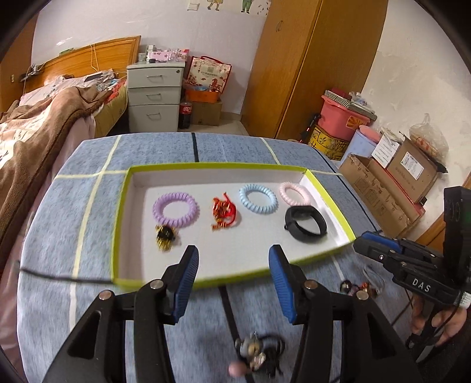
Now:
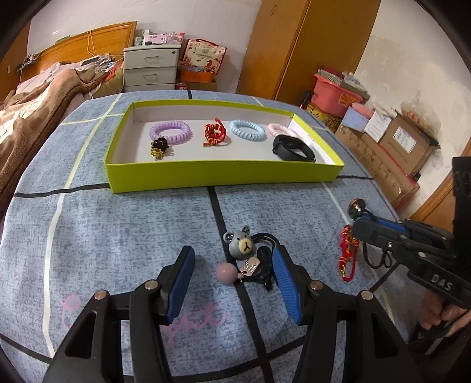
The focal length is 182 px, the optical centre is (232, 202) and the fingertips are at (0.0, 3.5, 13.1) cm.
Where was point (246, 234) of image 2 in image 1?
[255, 339]
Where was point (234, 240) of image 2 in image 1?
[244, 345]
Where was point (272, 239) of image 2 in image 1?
[279, 338]
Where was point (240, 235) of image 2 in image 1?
[249, 342]
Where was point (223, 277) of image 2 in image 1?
[235, 373]
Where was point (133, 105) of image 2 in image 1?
[132, 169]
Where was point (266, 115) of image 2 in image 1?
[277, 173]
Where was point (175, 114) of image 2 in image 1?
[179, 178]
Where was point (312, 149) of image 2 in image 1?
[324, 217]
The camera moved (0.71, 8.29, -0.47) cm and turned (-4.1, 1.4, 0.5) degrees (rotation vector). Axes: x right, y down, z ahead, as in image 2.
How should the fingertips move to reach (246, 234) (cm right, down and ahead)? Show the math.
Match in image 1: (255, 339)
Lens distortion: too large to triangulate
Estimated depth: about 13.5 cm
Right of the camera = (x - centre x) * depth / focal length = (246 - 232) * 13.5 / 182 = 1.0 cm
Down from the camera = (y - centre y) * depth / focal length = (234 - 202) * 13.5 / 182 = 2.4 cm
From the fingertips = (right, down, depth) - fingertips = (1.0, 2.4, 13.5) - (0.0, 3.5, 13.1) = (1.0, -1.1, 0.4) cm
Would closing now pinch that exact spot? maybe
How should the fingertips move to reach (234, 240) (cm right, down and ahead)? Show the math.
Match in image 1: (244, 345)
Lens distortion: too large to triangulate
Estimated depth: about 12.9 cm
Right of the camera = (x - centre x) * depth / focal length = (234 - 232) * 12.9 / 182 = 0.1 cm
Down from the camera = (y - centre y) * depth / focal length = (240 - 202) * 12.9 / 182 = 2.7 cm
From the fingertips = (right, down, depth) - fingertips = (0.1, 2.7, 12.9) - (0.0, 3.5, 13.1) = (0.1, -0.8, -0.2) cm
Would closing now pinch that exact spot? yes
